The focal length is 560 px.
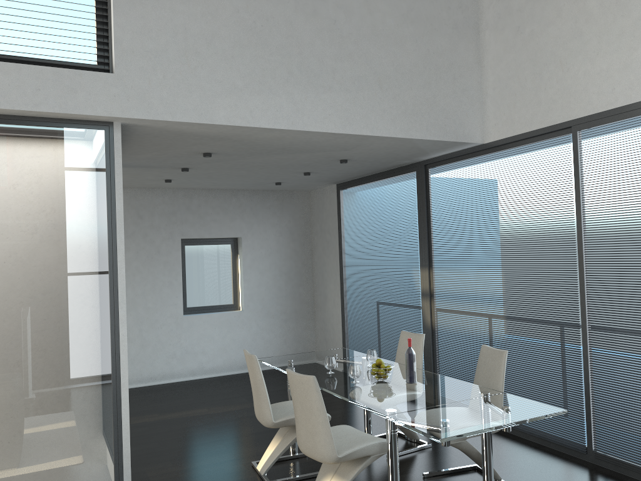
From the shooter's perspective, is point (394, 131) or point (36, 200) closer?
point (36, 200)

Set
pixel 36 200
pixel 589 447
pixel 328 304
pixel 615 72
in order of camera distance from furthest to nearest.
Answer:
pixel 328 304
pixel 589 447
pixel 615 72
pixel 36 200

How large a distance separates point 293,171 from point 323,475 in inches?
150

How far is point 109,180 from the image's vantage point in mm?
3923

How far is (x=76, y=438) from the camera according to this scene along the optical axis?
3.77 meters

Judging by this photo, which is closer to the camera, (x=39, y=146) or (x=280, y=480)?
(x=39, y=146)

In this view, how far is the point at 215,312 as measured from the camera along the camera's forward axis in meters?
8.24

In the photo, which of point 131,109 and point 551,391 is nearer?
point 131,109

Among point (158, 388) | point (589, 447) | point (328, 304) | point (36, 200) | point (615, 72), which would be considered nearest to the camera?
point (36, 200)

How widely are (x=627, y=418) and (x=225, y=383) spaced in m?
4.99

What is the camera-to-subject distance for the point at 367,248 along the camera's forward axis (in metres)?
7.29

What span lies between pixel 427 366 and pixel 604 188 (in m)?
2.83

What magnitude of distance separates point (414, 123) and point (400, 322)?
8.66ft

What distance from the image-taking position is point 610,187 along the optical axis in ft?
13.6

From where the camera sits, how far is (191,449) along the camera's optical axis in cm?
496

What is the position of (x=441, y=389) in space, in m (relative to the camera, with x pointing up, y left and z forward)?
(-1.03, -0.83, 3.84)

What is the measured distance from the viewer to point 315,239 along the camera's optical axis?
28.4 feet

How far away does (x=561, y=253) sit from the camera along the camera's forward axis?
15.0ft

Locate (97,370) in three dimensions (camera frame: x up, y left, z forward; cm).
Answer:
(-90, 154, 384)

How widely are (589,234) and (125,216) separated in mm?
5739

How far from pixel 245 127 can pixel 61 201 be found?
1414 mm

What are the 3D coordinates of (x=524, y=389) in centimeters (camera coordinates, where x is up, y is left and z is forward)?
(-133, -181, 494)

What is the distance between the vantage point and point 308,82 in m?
4.49
